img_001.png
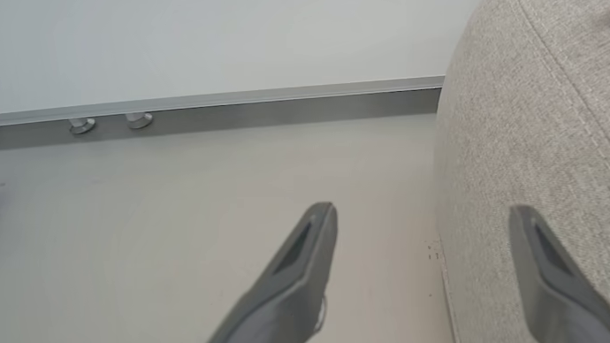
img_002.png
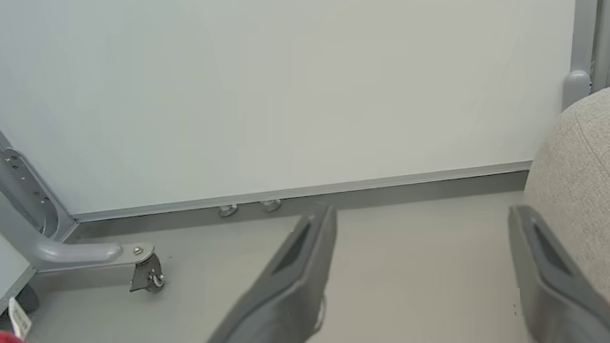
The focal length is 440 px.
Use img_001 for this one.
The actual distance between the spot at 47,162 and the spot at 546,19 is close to 82.3 centimetres.
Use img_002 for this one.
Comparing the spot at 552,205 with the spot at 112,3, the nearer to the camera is the spot at 552,205.
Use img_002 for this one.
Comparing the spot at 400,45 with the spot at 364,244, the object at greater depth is the spot at 364,244.
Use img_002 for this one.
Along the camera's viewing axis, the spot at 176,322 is 79.6 centimetres out.
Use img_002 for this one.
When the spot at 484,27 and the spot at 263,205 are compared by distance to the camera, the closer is the spot at 484,27.
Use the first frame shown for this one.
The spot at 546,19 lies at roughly 20.8 centimetres from the camera.
